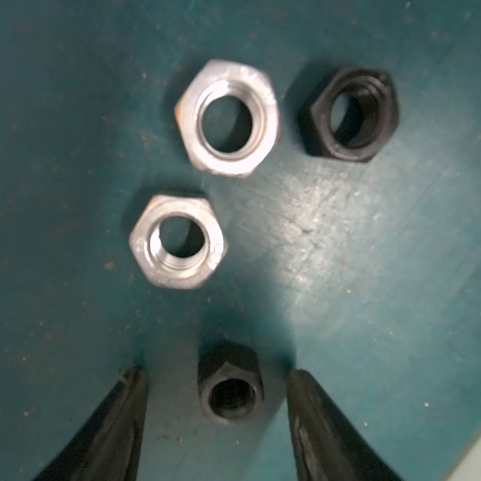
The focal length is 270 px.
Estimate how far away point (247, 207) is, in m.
0.080
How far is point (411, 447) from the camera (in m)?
0.108
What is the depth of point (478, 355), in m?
0.098
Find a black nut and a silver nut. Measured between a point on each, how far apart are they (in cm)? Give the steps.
Black nut: pixel (231, 393), depth ≈ 9.0 cm
Silver nut: pixel (223, 79), depth ≈ 6.2 cm
Gap across the image ≈ 8.3 cm
Depth gap = 9.0 − 6.2 = 2.8 cm
Straight-line distance = √(gap across the image² + depth gap²) = √(8.3² + 2.8²) = 8.8 cm
